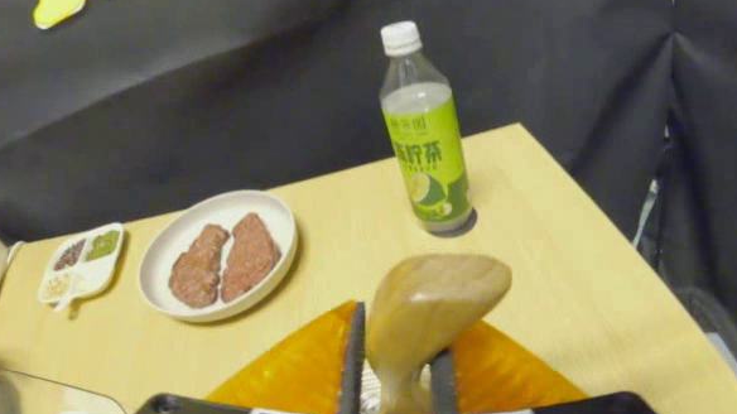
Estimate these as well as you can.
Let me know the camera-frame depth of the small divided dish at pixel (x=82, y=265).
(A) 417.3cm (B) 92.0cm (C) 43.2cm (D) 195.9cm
C
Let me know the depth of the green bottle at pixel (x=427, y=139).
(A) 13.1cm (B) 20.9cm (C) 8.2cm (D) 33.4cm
D
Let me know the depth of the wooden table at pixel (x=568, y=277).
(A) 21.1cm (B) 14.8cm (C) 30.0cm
C
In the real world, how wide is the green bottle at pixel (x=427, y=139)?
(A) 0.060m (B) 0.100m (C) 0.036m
A
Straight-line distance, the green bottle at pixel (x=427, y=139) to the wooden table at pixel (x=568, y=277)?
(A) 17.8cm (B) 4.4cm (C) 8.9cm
A
